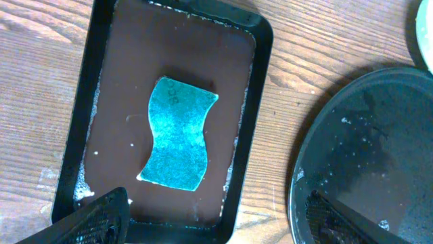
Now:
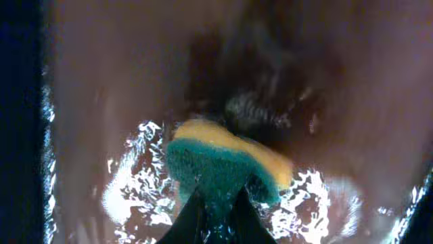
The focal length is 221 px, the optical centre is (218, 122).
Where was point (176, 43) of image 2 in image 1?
[155, 66]
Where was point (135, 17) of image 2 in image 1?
[141, 56]
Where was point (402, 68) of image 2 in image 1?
[231, 80]
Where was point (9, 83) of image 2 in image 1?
[91, 74]
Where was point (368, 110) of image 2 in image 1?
[222, 94]
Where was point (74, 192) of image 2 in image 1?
[102, 127]
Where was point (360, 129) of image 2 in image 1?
[220, 100]
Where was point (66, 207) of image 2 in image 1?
[96, 134]
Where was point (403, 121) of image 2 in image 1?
[234, 98]
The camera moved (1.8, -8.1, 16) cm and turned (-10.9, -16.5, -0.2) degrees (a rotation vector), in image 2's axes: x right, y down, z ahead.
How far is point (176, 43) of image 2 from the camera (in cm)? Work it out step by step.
In image 1: (155, 66)
Lens distortion: small
With the camera's turn undone = (155, 66) rotated by (10.9, 16.5, 0.2) degrees = (219, 21)
Parallax in x = 219 − 176 = 43 px
Pixels from centre = 219 − 218 = 1 px
Depth = (focal length × move right − pixels from centre × move ahead) / parallax = (221 × 1.8 − 1 × 16) / 43 = (397.8 − 16) / 43 = 381.8 / 43 = 8.9 cm
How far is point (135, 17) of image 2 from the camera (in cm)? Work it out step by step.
In image 1: (141, 56)
Lens distortion: small
With the camera's turn undone = (141, 56) rotated by (10.9, 16.5, 0.2) degrees = (205, 12)
Parallax in x = 205 − 135 = 70 px
Pixels from centre = 205 − 218 = -13 px
Depth = (focal length × move right − pixels from centre × move ahead) / parallax = (221 × 1.8 − (-13) × 16) / 70 = (397.8 − (-208)) / 70 = 605.8 / 70 = 8.7 cm
